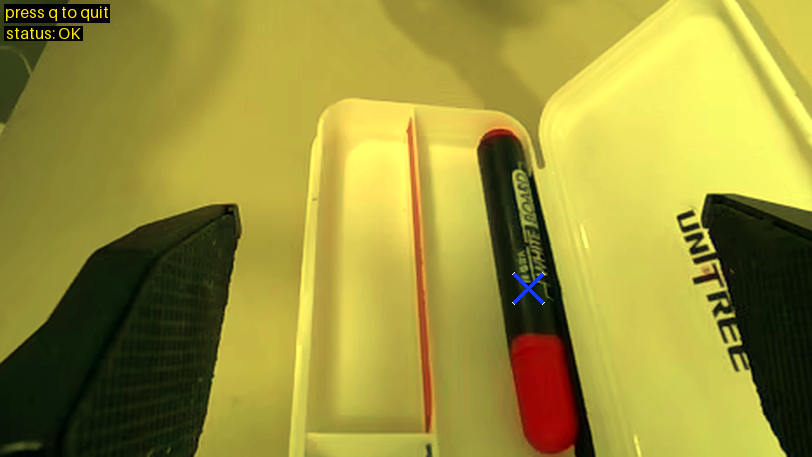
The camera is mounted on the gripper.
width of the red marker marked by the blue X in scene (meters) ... 0.019
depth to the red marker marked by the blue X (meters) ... 0.232
